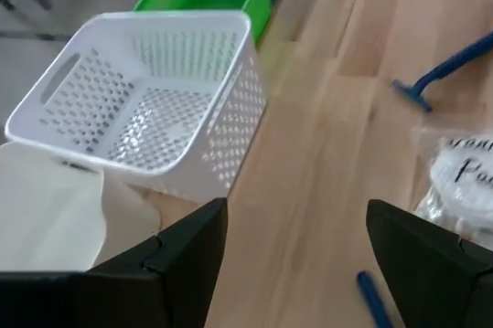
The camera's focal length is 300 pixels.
- Tell me which way, left or right, the TCP should go for the like sachet at column 486, row 177. Return JSON.
- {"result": "right"}
- If I'm looking through this camera, how far away is the like sachet at column 486, row 177 in centimetres? Return JSON.
- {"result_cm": 17.6}
- how far till the fingertips are even with the white basket at column 144, row 109
(in centimetres) Return JSON.
- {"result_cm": 23.8}
